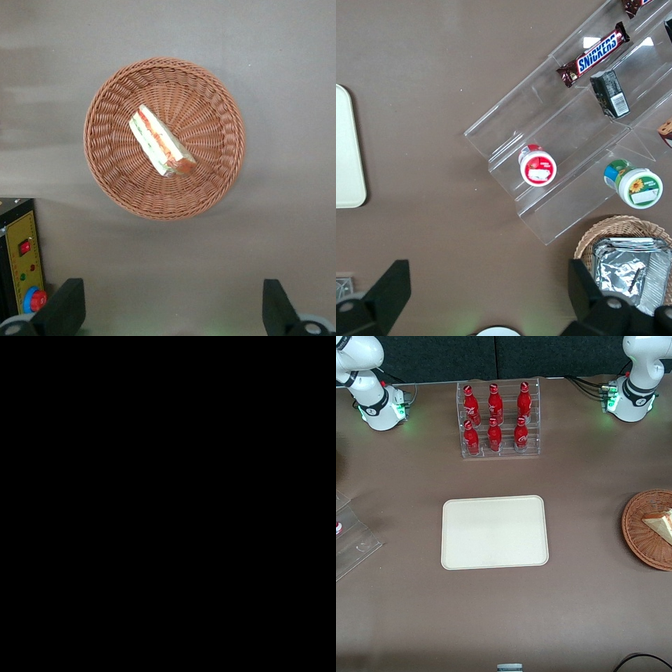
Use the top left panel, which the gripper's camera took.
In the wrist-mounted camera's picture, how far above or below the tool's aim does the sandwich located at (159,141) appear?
up by 0.069m
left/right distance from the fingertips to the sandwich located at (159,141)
left by 0.051m
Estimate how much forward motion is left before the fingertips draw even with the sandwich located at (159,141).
approx. 0.360m
